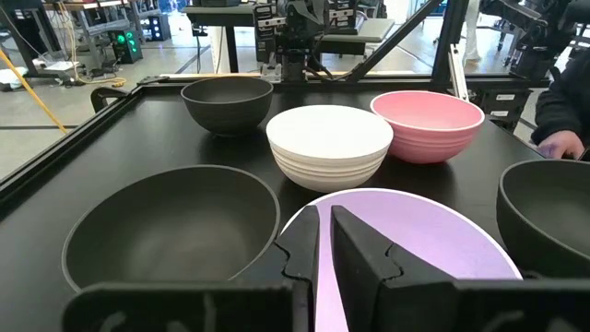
Operator: fingertips to the lavender bowl located at (x=427, y=227), forward component along the gripper's pointing direction only?
A: 12.0 cm
B: 6.3 cm
Robot: A
Operator: fingertips to the white bowl located at (x=324, y=135), forward component along the gripper's pointing direction only?
A: 57.9 cm
B: 32.1 cm
Robot: B
Operator: fingertips to the black top bowl located at (x=544, y=193), forward component along the gripper's pointing direction only?
A: 18.6 cm
B: 28.3 cm
Robot: A
Operator: fingertips to the pink bowl located at (x=435, y=121), forward component along the gripper's pointing direction only?
A: 9.2 cm
B: 37.2 cm
C: 18.5 cm
D: 4.6 cm
Robot: B
Operator: To point directly at the lavender bowl located at (x=427, y=227), which way does the arm need to shift in the wrist camera view, upward or downward?
A: up
B: down
Robot: B
